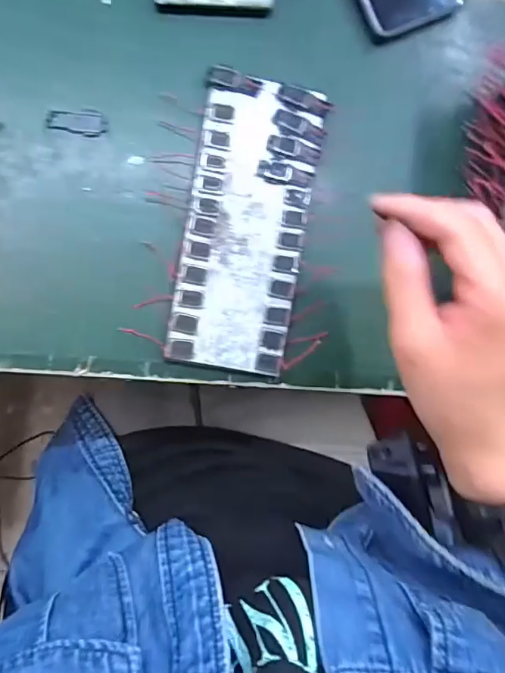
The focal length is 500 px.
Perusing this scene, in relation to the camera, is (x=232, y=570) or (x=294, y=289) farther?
(x=232, y=570)

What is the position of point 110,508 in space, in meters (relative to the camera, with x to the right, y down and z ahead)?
(-0.113, 0.136, 0.399)

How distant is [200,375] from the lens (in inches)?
13.58

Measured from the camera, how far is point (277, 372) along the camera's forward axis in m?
0.354

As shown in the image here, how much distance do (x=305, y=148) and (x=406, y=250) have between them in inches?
5.09

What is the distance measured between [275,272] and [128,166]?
0.124m

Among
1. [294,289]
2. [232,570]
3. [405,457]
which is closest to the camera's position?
[405,457]

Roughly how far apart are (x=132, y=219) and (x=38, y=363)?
0.116m

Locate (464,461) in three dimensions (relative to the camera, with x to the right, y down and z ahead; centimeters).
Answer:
(11.0, 6.4, 27.8)

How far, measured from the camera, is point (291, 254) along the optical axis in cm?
34.8

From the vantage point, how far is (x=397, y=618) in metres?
0.249

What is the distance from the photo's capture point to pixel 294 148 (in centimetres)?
34.4

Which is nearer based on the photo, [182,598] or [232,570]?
[182,598]

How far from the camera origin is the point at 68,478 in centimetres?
43.4

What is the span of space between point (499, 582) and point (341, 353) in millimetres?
158

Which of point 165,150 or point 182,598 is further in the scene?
point 165,150

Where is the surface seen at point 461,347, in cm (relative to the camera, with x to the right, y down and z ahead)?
(9.8, 0.5, 25.0)

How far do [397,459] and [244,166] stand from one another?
21.4cm

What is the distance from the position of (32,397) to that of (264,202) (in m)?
0.819

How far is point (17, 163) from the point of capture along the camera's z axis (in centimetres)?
31.7

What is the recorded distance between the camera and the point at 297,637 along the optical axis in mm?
233

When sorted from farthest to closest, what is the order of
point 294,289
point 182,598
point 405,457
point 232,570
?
point 232,570 → point 294,289 → point 405,457 → point 182,598

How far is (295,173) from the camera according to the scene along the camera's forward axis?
346 mm
